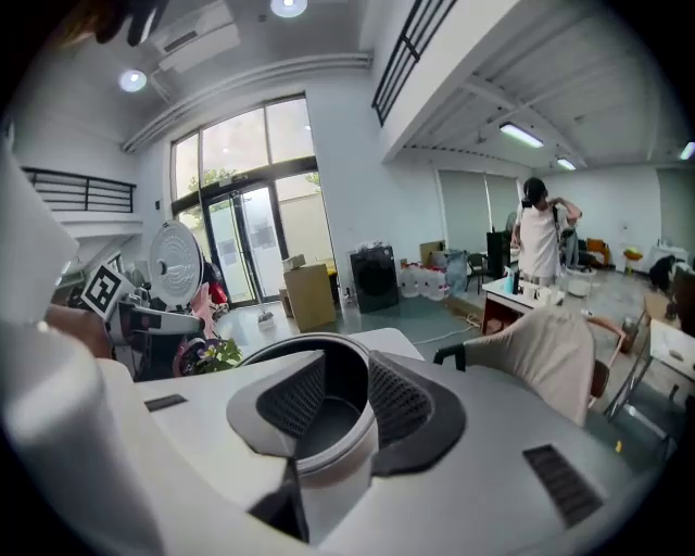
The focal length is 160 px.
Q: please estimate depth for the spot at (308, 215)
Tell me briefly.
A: Looks like 3.03 metres.
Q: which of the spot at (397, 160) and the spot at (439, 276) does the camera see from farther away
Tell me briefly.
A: The spot at (397, 160), by depth.
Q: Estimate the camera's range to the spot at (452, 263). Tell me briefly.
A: Maybe 2.65 metres.
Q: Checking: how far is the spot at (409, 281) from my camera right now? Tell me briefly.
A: Close to 2.42 metres.
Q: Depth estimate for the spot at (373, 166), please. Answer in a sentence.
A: Its depth is about 2.72 metres.
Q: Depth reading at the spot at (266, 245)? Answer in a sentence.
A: The camera is 3.05 metres from the spot at (266, 245).
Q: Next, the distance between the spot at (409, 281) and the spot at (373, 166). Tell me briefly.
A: Close to 2.18 metres.
